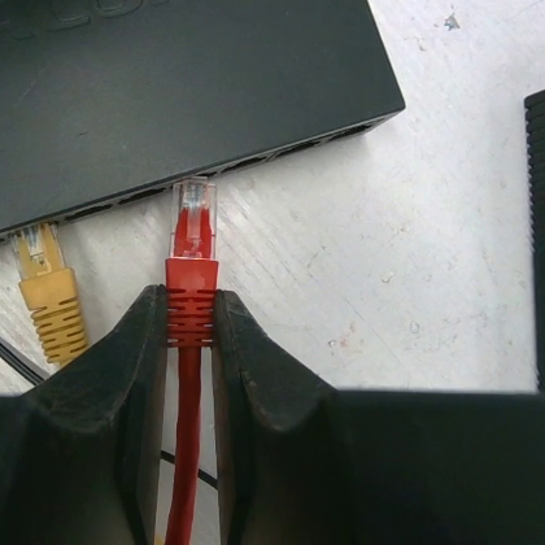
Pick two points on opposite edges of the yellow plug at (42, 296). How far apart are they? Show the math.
Real size ~ 1.3 cm
Endpoints: (24, 303), (75, 286)
Size in pixels = sqrt((75 - 24)**2 + (303 - 286)**2) = 54 px
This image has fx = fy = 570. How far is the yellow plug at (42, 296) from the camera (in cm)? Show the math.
Depth = focal length * real size / size in pixels = 570 * 1.3 / 54 = 13.7 cm
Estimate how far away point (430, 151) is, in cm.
17.7
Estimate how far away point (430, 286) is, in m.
0.173
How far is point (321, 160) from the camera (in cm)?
17.2
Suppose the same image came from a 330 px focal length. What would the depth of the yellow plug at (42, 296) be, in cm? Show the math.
Depth = focal length * real size / size in pixels = 330 * 1.3 / 54 = 7.9 cm
